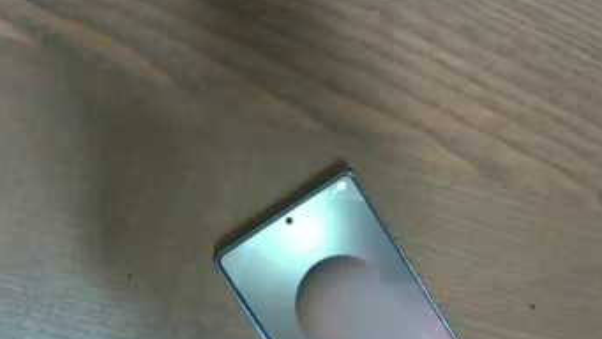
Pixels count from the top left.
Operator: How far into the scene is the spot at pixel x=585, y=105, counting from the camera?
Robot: 0.334 m
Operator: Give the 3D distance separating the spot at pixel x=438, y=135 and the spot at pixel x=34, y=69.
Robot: 0.195 m
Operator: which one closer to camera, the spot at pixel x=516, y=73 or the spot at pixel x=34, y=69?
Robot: the spot at pixel x=34, y=69
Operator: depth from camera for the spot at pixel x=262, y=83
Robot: 0.282 m
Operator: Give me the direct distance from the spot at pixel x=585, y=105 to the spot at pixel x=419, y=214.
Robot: 0.128 m
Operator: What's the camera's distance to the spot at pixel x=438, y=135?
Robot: 0.303 m
